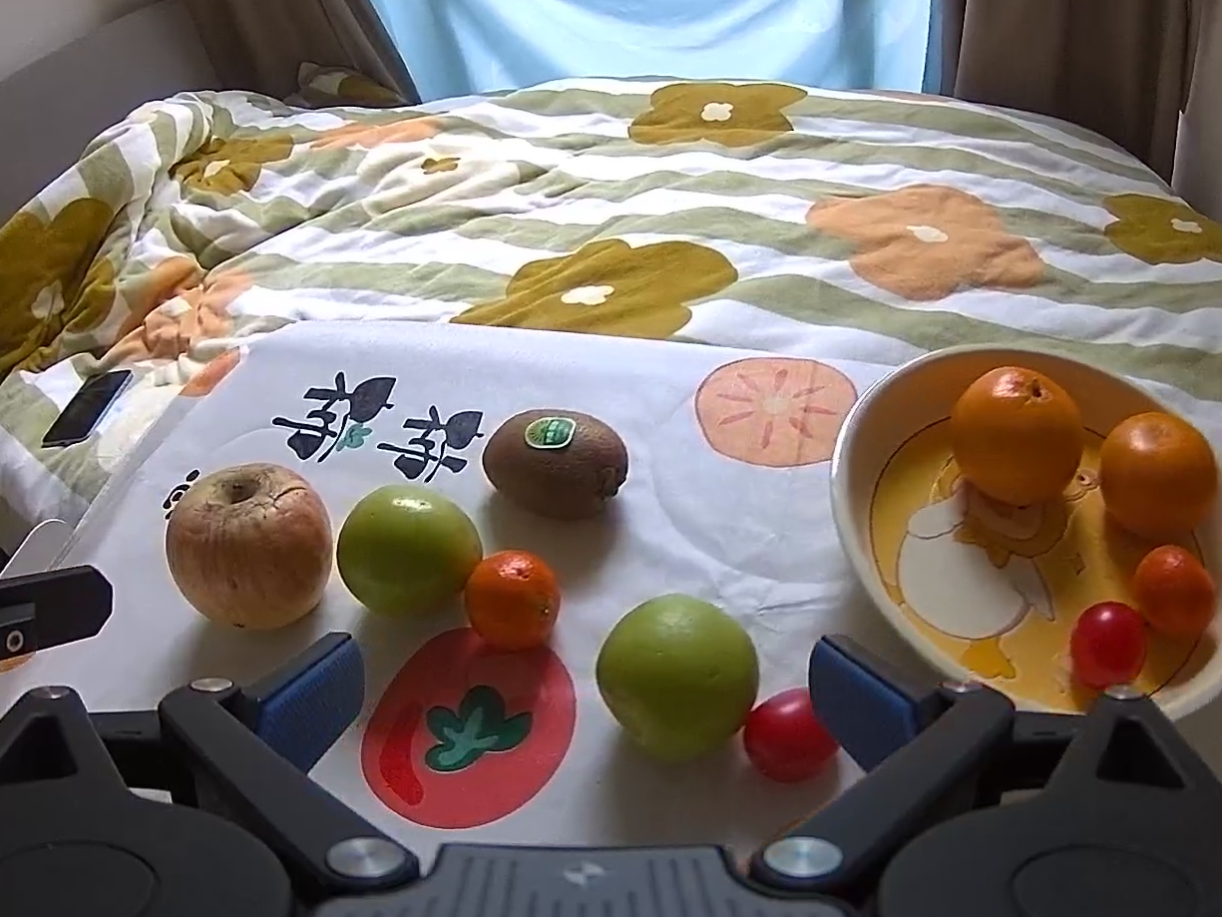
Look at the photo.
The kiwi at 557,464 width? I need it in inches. 2.3 inches
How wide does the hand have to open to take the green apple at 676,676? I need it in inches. 2.0 inches
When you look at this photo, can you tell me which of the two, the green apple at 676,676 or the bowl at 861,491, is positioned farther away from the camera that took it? The bowl
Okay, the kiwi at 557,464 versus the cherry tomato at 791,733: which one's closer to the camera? The cherry tomato
